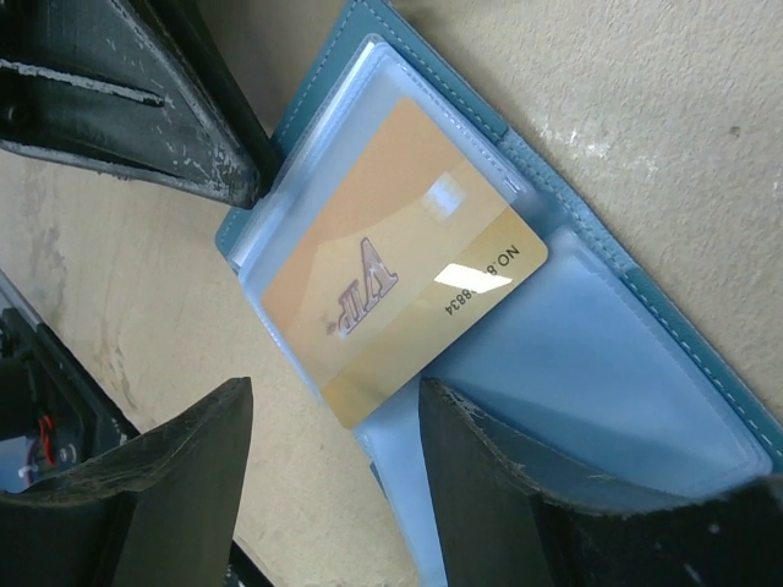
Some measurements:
1. How far is the gold card seen at (x=419, y=250) laterally from where the fingertips are (m)?
right: 0.022 meters
2. What's the depth of the gold card seen at (x=419, y=250) in this frame (m)?
0.133 meters
